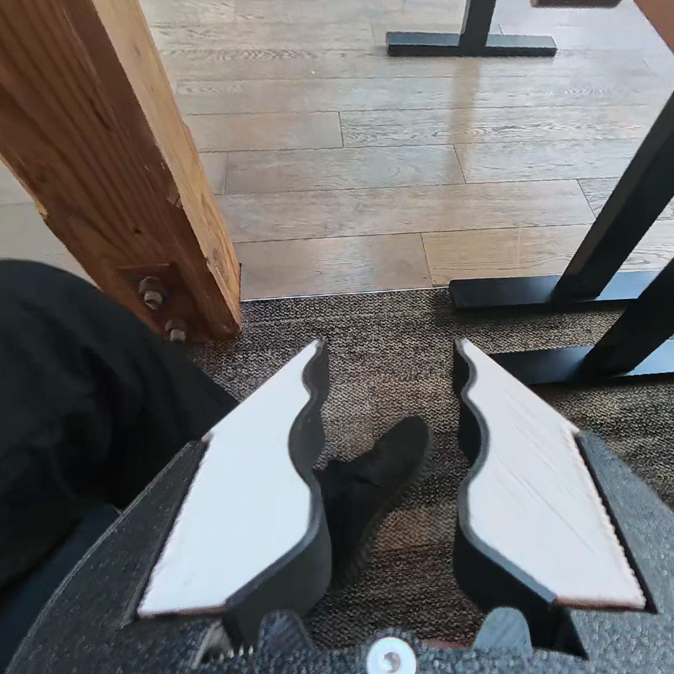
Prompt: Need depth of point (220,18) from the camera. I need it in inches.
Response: 64.7 in

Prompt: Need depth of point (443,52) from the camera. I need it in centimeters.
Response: 147.9 cm

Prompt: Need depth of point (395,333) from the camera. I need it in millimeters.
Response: 884 mm

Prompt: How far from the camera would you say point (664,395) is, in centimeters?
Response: 76.4 cm

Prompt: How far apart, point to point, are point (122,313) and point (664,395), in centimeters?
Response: 92.1 cm

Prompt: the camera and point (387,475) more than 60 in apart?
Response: no

